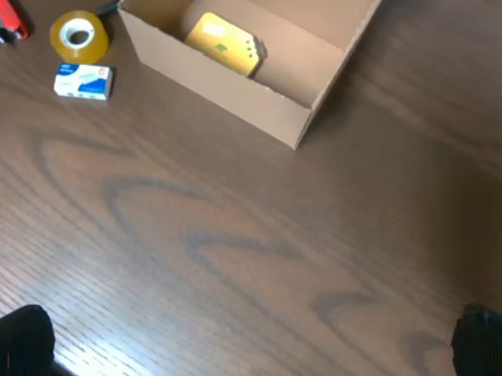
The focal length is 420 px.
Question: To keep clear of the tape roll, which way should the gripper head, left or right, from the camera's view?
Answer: right

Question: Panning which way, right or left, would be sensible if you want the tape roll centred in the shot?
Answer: left

